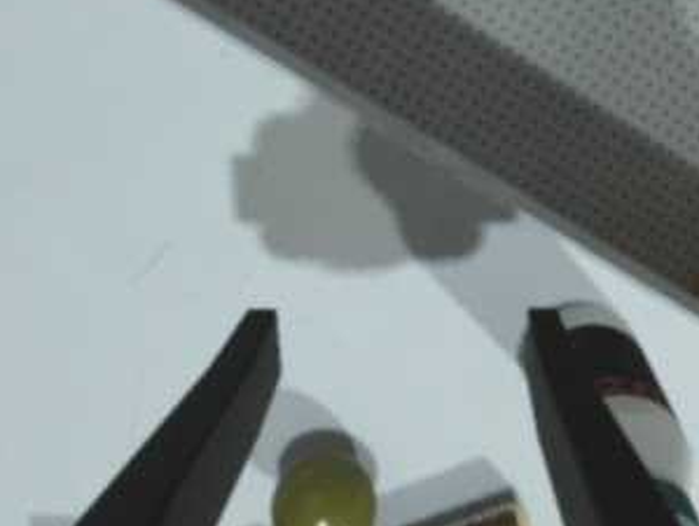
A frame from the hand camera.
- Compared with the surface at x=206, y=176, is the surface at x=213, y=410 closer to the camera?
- Yes
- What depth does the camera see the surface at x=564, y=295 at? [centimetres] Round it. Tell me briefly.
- 28 cm.
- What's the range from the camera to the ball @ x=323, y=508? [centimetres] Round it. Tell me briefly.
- Somewhere near 29 cm.
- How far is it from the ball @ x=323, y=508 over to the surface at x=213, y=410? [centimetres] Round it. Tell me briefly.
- Approximately 15 cm.
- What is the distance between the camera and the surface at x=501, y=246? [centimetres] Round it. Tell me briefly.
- Depth: 28 cm.
